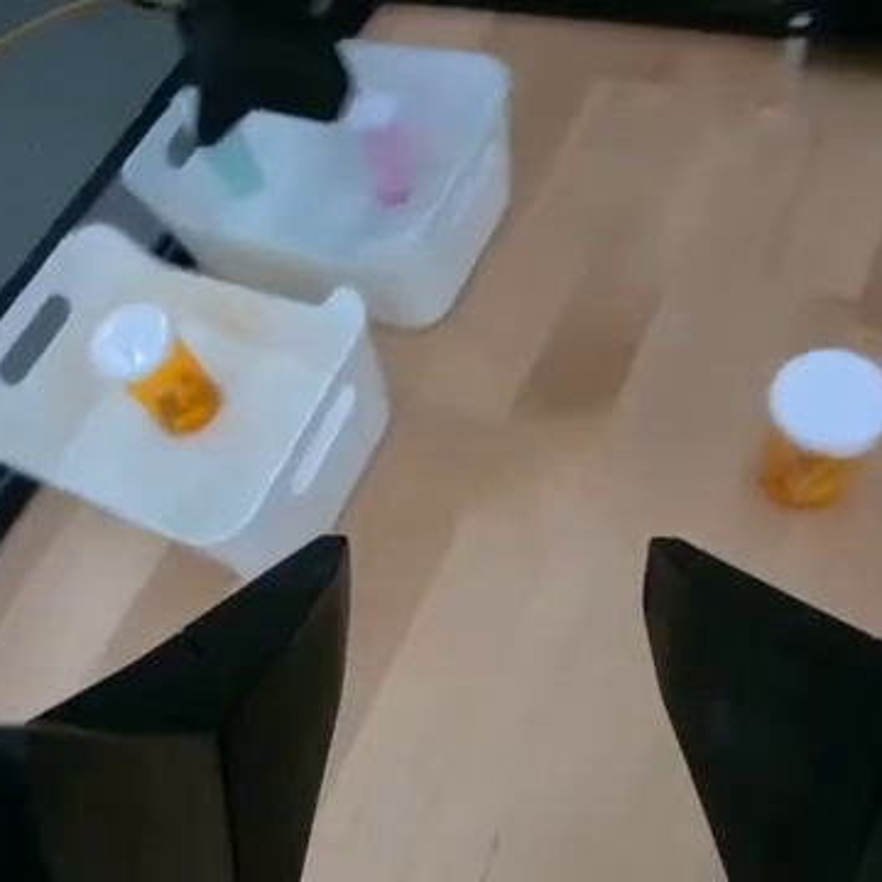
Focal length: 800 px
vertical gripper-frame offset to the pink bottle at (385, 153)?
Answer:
Nudge it 2.3 inches up.
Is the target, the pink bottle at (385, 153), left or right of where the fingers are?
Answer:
My answer: left.
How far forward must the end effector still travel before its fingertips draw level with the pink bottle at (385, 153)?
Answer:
16.0 inches more.
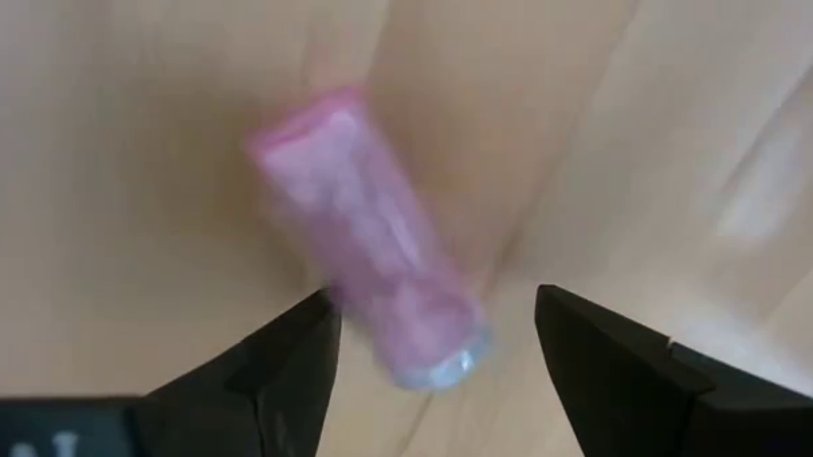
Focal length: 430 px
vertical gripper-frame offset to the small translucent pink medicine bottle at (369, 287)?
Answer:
Nudge it 0.4 inches up.
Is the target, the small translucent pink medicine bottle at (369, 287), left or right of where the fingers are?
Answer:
My answer: left.
